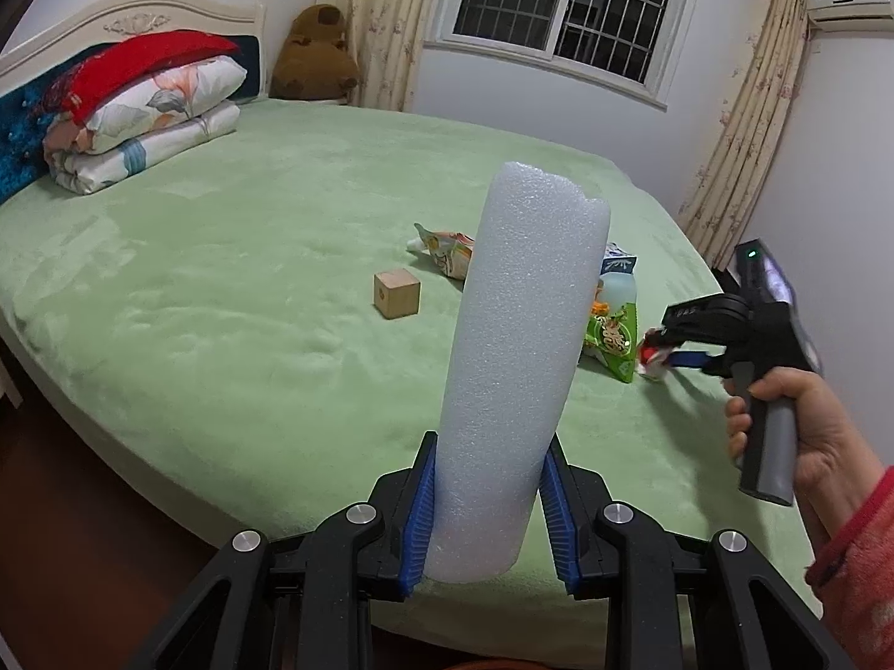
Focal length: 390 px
- Judging by depth from the camera, is the small wooden cube @ <396, 294> farther or closer than the brown plush toy?
- closer
- Going by the image alone, is the brown plush toy on the right or the left of the white foam tube?
- left
- In terms of width, is the small wooden cube @ <396, 294> larger than 2 centimeters? Yes or no?
- yes
- The small wooden cube @ <396, 294> is fixed. To meet it, should the white foam tube go farther from the camera or closer to the camera? Reply with one of those two words.
- farther
- Is the white foam tube too wide relative to a 1.7 centimeters gripper opening? Yes or no?
- yes
